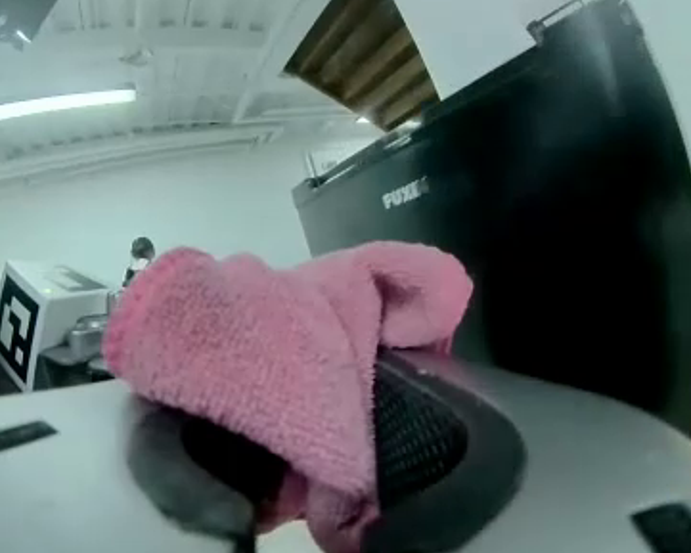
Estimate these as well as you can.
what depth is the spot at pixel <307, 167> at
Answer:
Around 3.886 meters
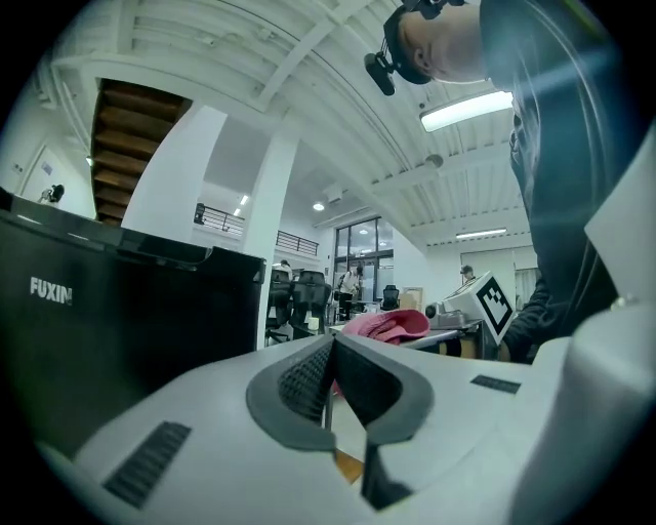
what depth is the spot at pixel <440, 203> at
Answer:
Around 2.603 meters
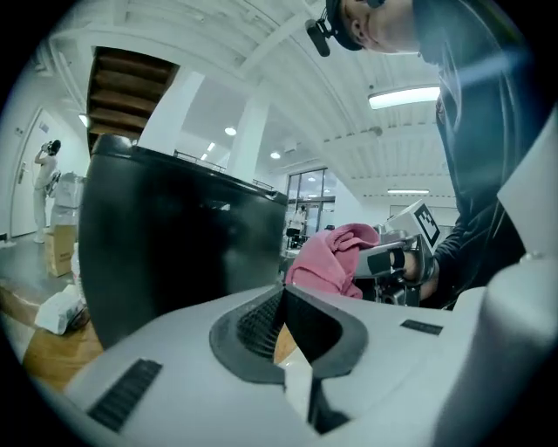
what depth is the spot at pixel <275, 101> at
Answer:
Around 1.428 meters
